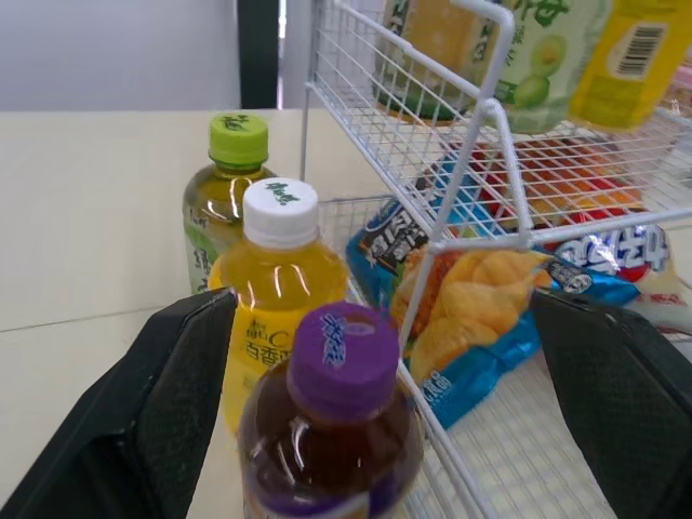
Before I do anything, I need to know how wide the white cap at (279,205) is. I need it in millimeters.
My estimate is 28 millimeters.

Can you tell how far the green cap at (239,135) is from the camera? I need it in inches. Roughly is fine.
It's about 8 inches away.

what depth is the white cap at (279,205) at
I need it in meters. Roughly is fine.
Roughly 0.16 meters from the viewpoint.

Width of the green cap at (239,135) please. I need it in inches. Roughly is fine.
Close to 1 inch.

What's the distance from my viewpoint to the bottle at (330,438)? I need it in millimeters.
Depth: 120 millimeters.

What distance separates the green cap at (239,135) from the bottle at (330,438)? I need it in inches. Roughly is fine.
Roughly 6 inches in a straight line.

